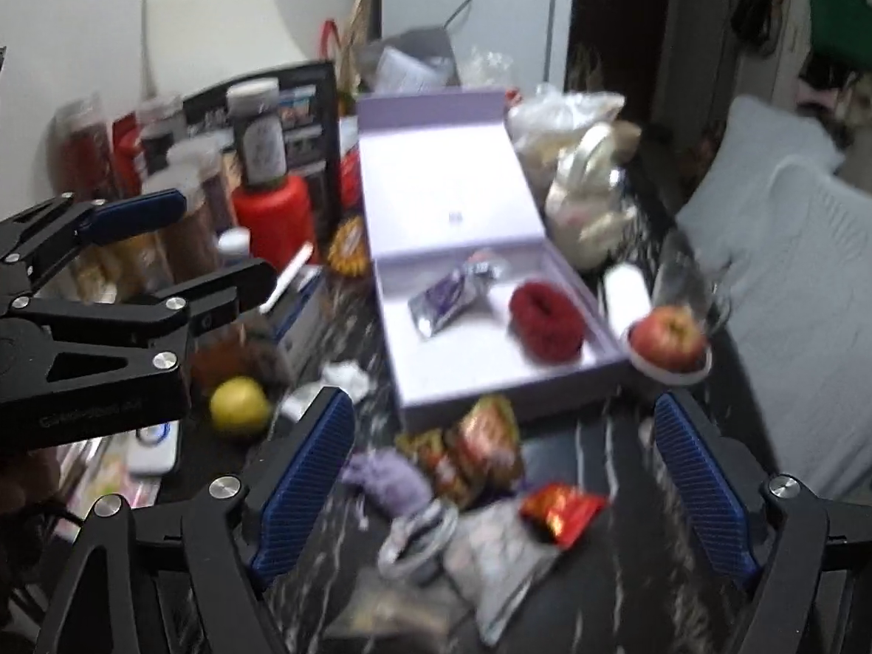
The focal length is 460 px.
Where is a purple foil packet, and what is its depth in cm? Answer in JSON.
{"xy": [448, 298], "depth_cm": 50.7}
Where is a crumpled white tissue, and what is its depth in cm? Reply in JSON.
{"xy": [348, 376], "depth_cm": 42.8}
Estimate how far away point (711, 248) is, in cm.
51.6
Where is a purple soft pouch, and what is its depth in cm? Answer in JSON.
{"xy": [389, 476], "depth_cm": 32.9}
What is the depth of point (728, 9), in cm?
252.3
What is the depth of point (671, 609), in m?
0.264
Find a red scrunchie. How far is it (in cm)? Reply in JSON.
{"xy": [546, 319], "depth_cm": 47.6}
